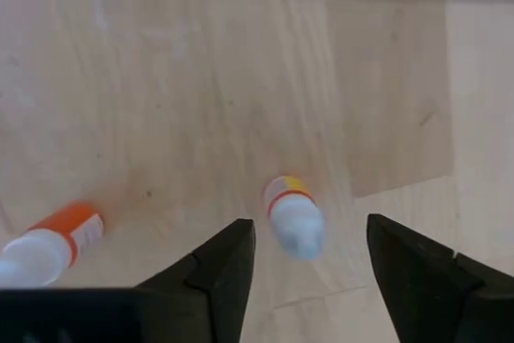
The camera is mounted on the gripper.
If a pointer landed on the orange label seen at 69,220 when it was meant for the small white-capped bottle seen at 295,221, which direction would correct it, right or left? right
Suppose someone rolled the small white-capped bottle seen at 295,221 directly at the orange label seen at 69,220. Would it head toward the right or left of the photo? left
